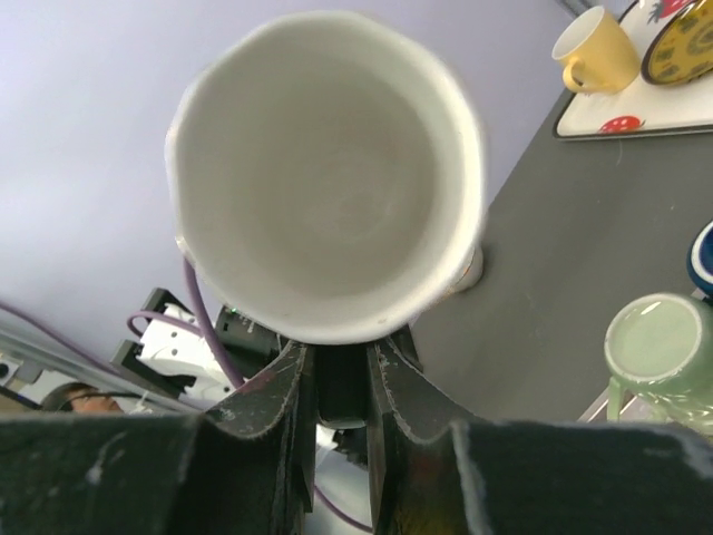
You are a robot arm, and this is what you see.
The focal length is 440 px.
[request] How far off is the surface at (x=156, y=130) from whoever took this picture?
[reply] 70.4 cm
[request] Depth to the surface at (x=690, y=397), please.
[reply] 29.7 cm
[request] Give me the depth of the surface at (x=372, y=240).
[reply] 14.6 cm
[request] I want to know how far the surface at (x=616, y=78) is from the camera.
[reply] 61.5 cm
